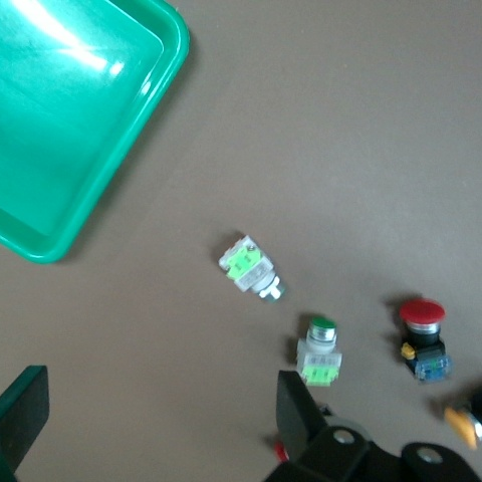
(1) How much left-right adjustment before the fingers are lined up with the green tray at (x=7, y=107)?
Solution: left 0.154 m
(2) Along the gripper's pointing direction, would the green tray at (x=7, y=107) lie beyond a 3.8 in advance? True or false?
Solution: true
